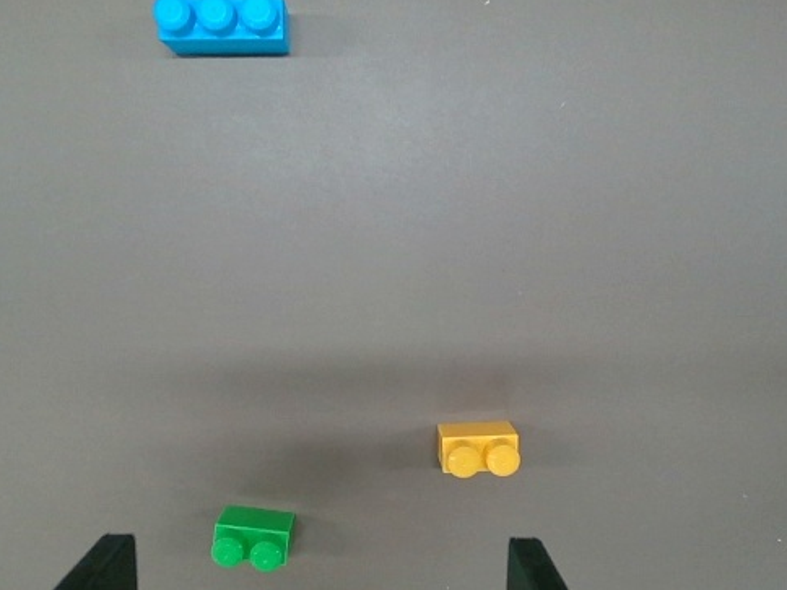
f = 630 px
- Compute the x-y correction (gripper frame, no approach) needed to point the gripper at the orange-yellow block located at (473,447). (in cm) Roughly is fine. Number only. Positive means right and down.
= 10, 8
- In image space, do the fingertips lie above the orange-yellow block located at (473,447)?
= no
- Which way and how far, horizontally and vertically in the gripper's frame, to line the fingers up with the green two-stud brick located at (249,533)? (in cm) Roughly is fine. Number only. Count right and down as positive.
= -9, 15
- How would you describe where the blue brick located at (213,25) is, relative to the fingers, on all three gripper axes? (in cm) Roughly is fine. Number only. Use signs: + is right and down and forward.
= -10, -25, 32
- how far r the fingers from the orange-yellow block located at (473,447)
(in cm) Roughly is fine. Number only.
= 36
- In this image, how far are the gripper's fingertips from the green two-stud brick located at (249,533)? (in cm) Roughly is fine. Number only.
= 39
